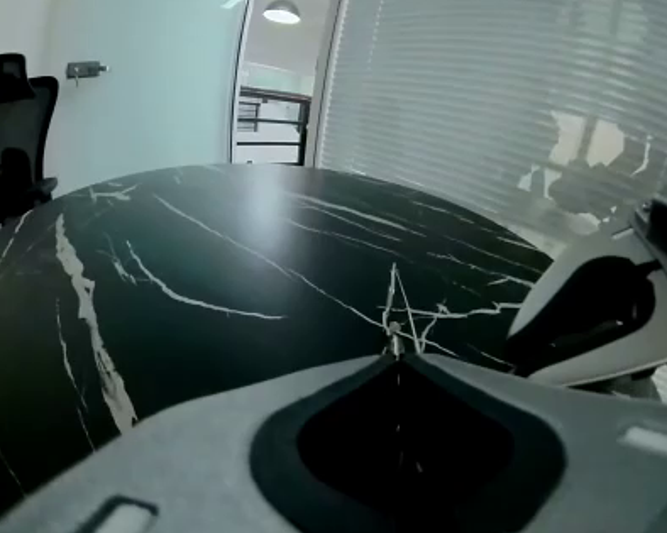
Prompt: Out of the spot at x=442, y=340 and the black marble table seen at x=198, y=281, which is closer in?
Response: spot at x=442, y=340

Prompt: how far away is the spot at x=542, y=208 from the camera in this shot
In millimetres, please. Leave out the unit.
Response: 395

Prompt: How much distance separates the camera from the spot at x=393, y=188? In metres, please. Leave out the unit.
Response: 0.541

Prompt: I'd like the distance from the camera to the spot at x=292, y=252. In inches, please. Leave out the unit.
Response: 10.8

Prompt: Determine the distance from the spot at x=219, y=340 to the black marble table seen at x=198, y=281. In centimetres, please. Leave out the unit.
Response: 7.2

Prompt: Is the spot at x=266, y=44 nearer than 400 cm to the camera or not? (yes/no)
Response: Yes.

